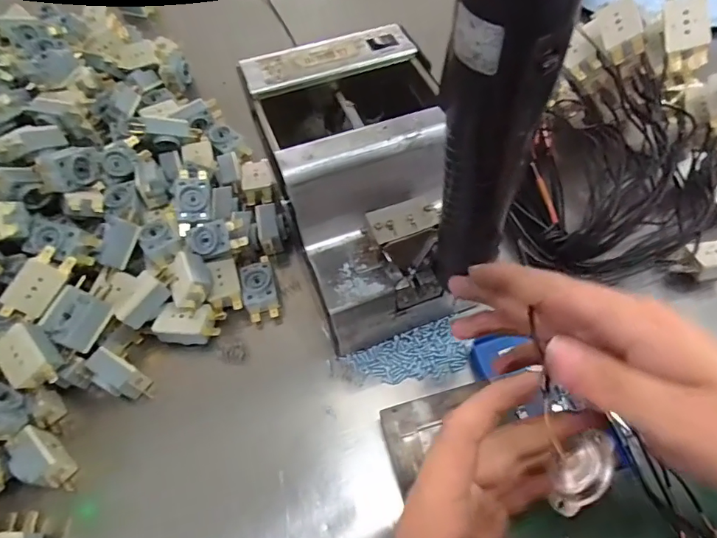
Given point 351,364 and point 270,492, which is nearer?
point 270,492

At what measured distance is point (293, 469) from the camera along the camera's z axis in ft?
1.030

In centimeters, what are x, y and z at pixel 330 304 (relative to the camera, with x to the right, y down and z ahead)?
(-1.7, 2.2, 29.1)

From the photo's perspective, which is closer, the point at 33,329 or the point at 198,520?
the point at 198,520

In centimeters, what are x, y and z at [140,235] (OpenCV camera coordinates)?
(-17.2, -2.7, 37.9)

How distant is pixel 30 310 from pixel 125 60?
0.303 metres

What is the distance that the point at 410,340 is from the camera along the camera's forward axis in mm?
353

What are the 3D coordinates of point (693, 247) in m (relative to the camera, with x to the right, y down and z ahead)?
(0.271, -0.018, 0.353)

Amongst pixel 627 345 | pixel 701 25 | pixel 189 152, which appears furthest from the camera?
pixel 189 152

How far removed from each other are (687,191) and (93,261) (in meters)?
0.504

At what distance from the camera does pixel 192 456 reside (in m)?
0.328

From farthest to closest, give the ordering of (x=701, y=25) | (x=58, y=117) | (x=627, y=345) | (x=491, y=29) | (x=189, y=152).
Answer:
(x=189, y=152) → (x=58, y=117) → (x=701, y=25) → (x=627, y=345) → (x=491, y=29)

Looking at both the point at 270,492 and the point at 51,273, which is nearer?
the point at 270,492

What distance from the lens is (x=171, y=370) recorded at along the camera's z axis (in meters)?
0.364

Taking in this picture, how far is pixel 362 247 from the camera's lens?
30.7cm

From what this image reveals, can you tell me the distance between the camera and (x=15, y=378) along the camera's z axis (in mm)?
323

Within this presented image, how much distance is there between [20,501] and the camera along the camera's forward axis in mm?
321

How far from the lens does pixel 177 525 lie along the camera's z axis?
1.007 ft

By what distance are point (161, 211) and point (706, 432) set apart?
0.415 meters

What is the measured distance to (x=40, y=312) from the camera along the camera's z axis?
350 millimetres

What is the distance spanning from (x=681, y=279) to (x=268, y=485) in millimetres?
364

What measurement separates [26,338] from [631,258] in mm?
449

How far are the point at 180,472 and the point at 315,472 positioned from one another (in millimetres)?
92
